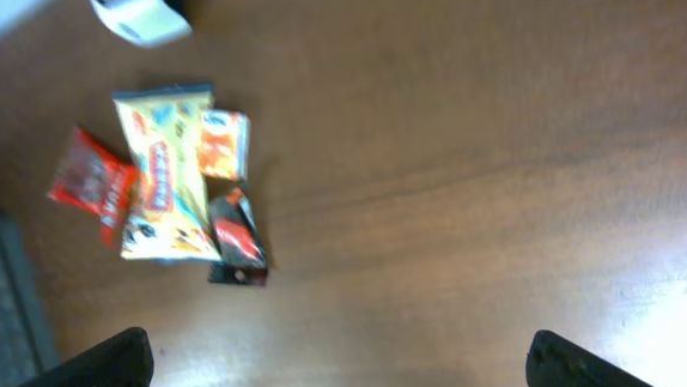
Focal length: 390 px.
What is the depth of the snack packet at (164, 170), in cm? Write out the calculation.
Real span ≈ 21.2 cm
Endpoints: (162, 89), (168, 259)
Span in pixels = √((168 − 162)² + (259 − 89)²) = 170 px
Depth = focal length × real span / span in pixels = 390 × 21.2 / 170 = 48.6 cm
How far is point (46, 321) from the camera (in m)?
0.648
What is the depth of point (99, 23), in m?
0.531
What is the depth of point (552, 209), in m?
0.366
